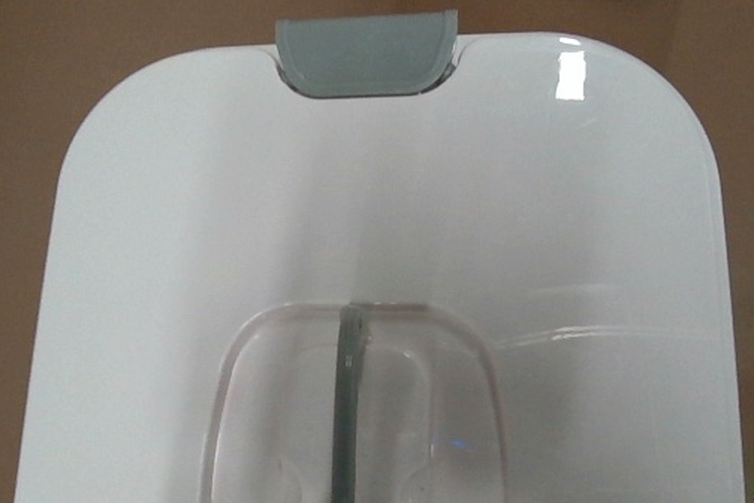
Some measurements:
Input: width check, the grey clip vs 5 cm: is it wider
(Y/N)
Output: N
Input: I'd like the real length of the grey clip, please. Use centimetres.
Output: 5.6 cm
